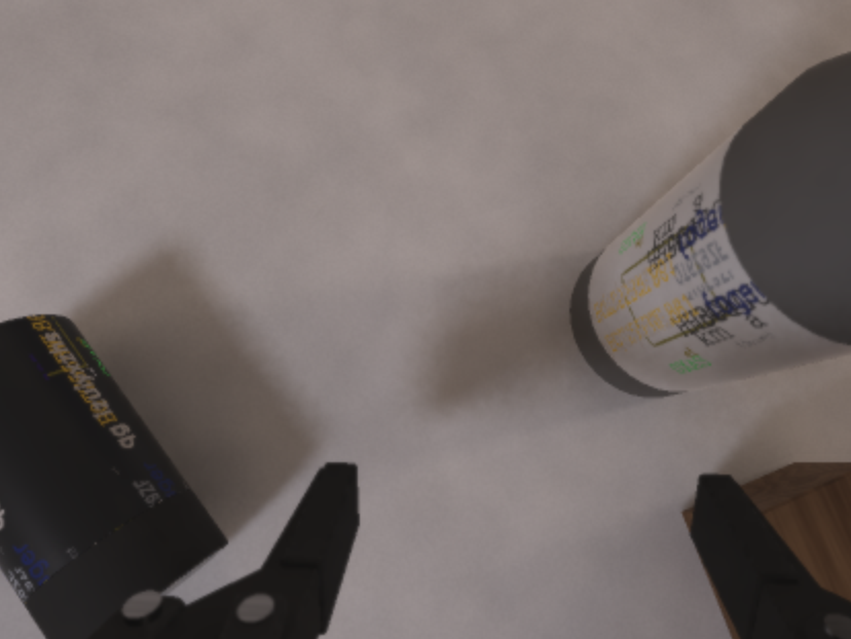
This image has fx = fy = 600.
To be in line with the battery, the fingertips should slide 0.09m to the left.
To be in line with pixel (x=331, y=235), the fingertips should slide 0.05m to the left.
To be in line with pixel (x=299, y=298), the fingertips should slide 0.06m to the left.
